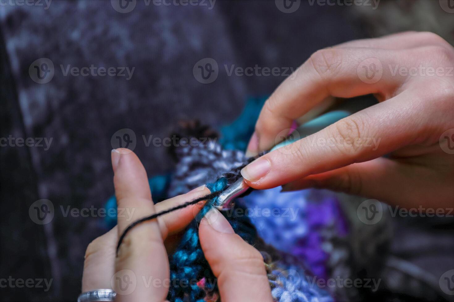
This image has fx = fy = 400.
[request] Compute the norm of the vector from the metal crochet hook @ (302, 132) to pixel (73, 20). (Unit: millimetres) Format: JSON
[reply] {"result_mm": 125}
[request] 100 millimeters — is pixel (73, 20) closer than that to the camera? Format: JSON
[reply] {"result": false}
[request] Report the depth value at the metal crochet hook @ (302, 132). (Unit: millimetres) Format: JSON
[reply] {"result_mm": 151}
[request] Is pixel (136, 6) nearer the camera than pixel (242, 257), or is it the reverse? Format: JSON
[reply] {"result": "pixel (242, 257)"}
